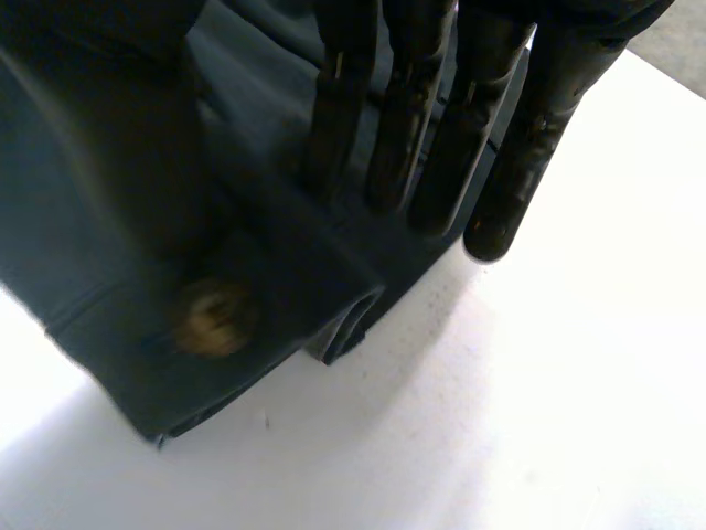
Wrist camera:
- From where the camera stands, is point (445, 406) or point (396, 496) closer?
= point (396, 496)
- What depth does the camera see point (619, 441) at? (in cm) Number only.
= 16.7
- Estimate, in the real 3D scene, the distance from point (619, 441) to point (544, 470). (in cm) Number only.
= 4.1
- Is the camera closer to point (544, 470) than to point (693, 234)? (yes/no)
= yes
